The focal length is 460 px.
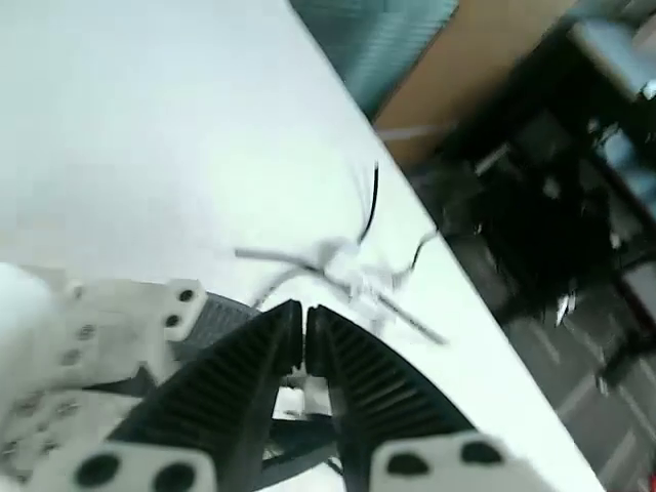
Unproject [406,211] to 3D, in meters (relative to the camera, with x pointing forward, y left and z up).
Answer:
(0.590, -0.107, 0.035)

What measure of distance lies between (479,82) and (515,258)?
55.2cm

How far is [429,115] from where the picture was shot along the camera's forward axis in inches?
51.30

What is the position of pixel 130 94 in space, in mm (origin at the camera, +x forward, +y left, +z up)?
(496, 203, 153)

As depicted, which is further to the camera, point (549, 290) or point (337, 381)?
point (549, 290)

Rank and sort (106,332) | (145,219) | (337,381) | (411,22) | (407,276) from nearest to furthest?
(337,381) < (106,332) < (145,219) < (407,276) < (411,22)

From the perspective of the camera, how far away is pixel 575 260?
128.7 centimetres

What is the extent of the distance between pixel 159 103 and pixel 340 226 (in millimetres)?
240

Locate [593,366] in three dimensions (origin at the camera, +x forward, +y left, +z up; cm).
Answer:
(180.1, -104.7, -49.0)

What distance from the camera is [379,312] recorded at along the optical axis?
1.611ft

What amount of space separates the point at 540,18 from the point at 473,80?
20.5cm

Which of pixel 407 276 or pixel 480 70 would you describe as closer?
pixel 407 276

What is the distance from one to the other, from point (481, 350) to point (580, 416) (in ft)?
4.68

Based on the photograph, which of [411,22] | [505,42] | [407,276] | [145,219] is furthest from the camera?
[505,42]

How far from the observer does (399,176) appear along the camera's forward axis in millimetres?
619

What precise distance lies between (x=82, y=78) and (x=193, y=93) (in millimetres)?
113

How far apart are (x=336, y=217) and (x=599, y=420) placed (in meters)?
1.65

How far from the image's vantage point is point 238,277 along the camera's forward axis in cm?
44.1

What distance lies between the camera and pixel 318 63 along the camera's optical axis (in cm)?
66.5

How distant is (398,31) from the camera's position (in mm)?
935

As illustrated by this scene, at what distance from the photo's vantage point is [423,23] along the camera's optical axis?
0.94 m

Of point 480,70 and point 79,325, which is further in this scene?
point 480,70

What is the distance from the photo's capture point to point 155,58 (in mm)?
536
